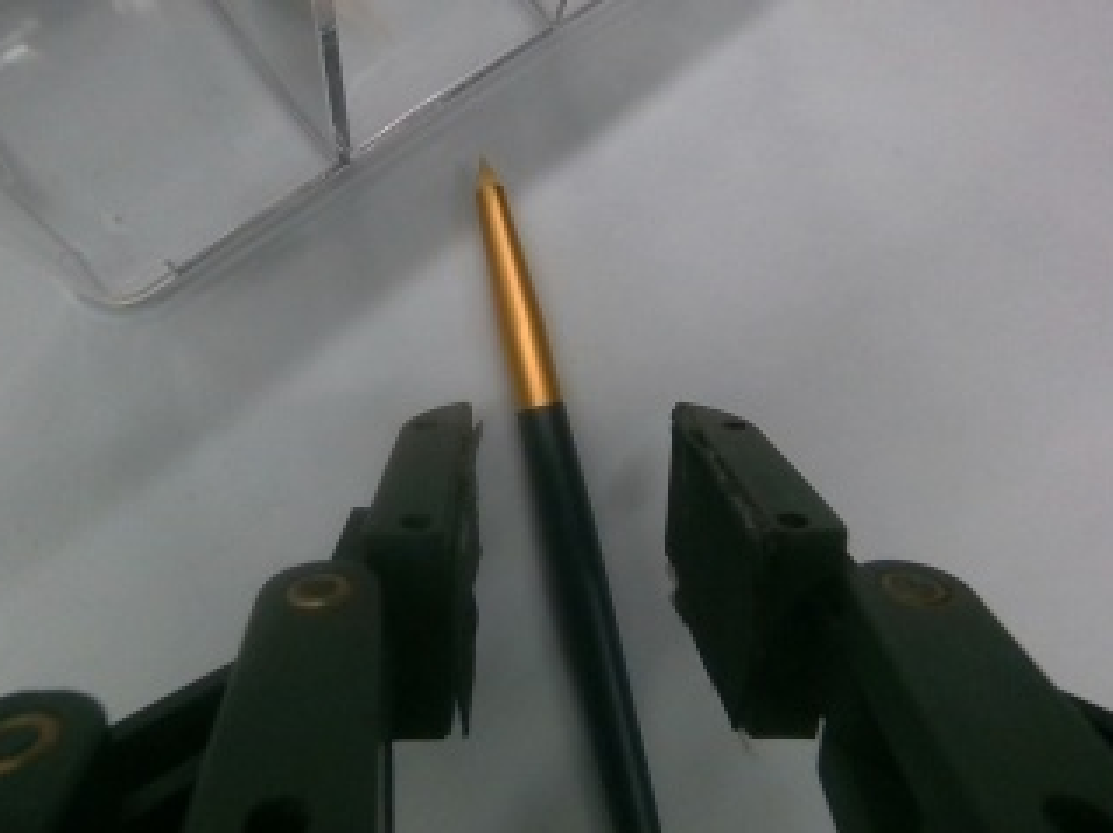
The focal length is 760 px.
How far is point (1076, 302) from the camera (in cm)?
13.7
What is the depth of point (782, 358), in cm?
12.7
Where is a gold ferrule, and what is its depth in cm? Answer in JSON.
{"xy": [523, 327], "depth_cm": 11.6}
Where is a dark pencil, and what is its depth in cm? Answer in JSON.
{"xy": [558, 491], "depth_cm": 11.5}
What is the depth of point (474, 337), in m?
0.119
